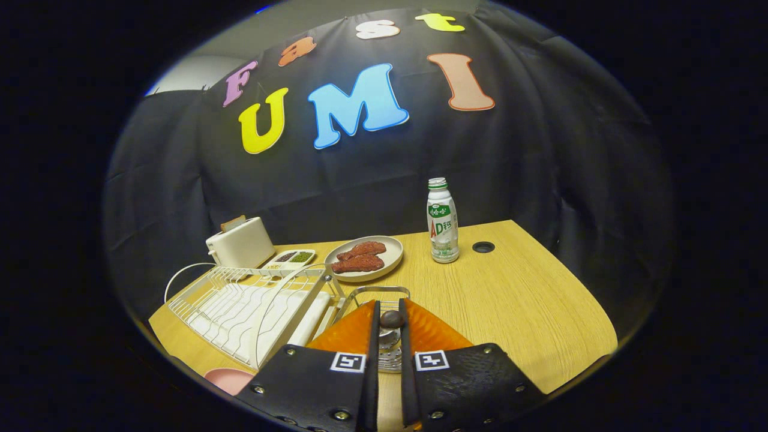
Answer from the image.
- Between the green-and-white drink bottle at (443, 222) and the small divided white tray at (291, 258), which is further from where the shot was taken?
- The small divided white tray
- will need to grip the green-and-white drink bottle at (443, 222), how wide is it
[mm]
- 59mm
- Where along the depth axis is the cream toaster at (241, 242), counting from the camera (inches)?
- 18.9in
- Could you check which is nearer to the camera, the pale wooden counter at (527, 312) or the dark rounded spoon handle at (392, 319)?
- The dark rounded spoon handle
